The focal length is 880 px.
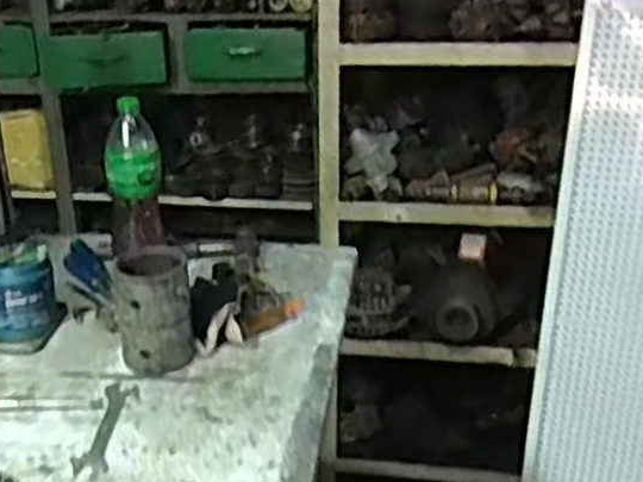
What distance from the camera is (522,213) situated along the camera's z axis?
69.70 inches

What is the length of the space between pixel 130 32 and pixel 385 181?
61.6cm

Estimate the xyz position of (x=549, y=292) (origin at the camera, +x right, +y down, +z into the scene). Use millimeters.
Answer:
(425, 97, 1730)

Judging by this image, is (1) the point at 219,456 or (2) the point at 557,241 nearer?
(1) the point at 219,456

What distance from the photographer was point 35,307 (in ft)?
3.641

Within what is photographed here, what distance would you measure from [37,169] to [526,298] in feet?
3.909

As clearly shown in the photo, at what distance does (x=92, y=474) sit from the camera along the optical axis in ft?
2.924

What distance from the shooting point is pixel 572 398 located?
1.769 metres

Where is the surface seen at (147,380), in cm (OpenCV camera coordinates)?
(-21.0, 16.8, 104.4)

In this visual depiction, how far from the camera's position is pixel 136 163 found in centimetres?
120.4

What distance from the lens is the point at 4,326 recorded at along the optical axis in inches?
43.54

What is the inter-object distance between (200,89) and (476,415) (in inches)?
37.60

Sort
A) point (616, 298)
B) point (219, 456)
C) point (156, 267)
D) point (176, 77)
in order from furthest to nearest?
point (176, 77)
point (616, 298)
point (156, 267)
point (219, 456)

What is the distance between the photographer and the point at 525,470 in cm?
185.1

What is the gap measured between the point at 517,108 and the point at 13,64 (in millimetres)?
1131

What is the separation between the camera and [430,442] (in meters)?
2.064

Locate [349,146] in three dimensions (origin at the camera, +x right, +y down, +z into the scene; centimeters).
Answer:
(5.4, -19.1, 182.8)

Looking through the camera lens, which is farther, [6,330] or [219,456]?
[6,330]

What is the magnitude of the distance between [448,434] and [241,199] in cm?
72.5

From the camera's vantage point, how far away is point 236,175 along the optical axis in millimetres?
2100

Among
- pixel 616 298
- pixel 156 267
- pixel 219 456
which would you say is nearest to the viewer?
pixel 219 456

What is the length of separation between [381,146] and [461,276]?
37.5 cm
